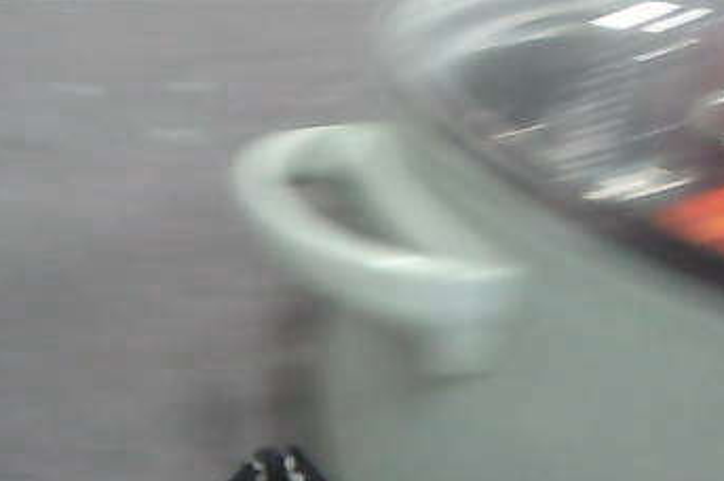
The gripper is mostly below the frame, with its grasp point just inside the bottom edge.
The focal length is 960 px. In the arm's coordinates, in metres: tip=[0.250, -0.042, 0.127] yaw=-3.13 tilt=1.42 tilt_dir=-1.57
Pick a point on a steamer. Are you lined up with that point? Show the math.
Steamer: pixel (640, 456)
Spot straight below the gripper: below the picture
Offset right in the picture ≈ 0.068 m
Offset up in the picture ≈ 0.036 m
Picture right, in the arm's axes = (cos(yaw), sin(yaw)) = (cos(-3.13), sin(-3.13)) = (-1.000, -0.012)
Picture up, in the arm's axes = (-sin(yaw), cos(yaw)) = (0.012, -1.000)
Move = offset right * picture right + offset up * picture up = 0.068 * (-1.000, -0.012) + 0.036 * (0.012, -1.000) = (-0.068, -0.037) m
Goal = tip + move = (0.250, -0.042) + (-0.068, -0.037) = (0.182, -0.079) m
Distance to move = sqrt((-0.068)^2 + (-0.037)^2) = 0.077 m
Lined up (within 0.02 m)? 0.077 >= 0.02, so no
